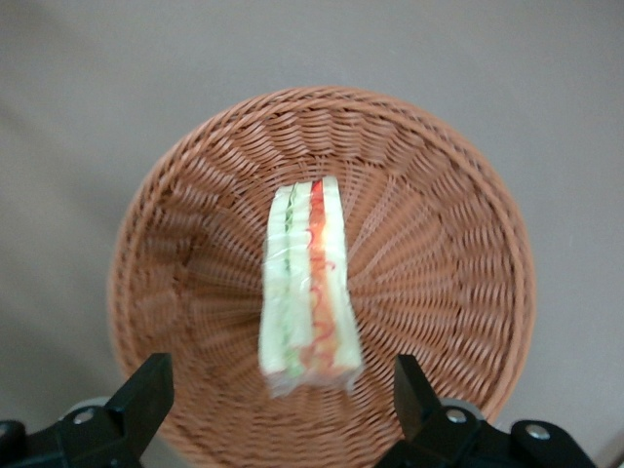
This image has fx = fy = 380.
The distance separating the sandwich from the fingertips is 5.1cm.
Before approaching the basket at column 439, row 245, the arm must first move 11.1cm right and 2.5cm up.
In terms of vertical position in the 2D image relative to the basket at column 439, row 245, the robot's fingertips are further down.
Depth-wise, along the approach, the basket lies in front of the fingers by 14.0cm.
